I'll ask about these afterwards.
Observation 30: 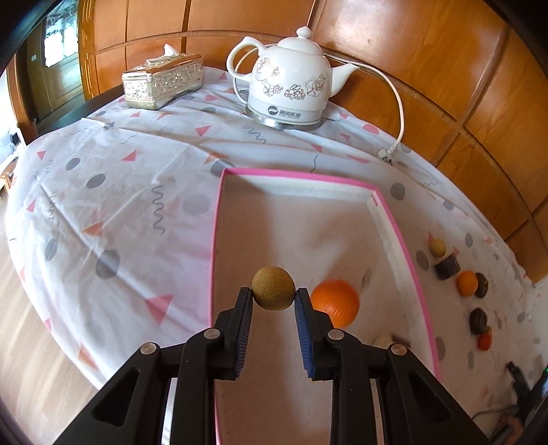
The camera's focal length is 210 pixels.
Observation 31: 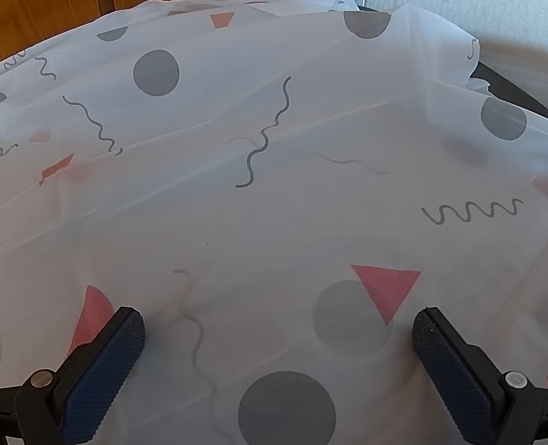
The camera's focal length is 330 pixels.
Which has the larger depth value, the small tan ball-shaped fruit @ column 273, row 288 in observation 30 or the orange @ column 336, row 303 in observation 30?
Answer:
the orange
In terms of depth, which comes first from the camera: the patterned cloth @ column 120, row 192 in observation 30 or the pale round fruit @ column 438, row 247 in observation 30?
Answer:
the patterned cloth
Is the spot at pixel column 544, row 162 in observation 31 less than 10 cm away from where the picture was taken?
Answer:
no
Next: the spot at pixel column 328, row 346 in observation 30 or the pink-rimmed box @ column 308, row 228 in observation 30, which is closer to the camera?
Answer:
the spot at pixel column 328, row 346 in observation 30
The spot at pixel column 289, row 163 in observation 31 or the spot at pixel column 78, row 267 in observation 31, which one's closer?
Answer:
the spot at pixel column 78, row 267 in observation 31
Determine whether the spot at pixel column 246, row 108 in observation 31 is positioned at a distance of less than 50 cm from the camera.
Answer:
yes
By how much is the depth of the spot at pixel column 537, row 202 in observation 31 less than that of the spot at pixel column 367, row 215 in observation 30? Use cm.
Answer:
10.0 cm
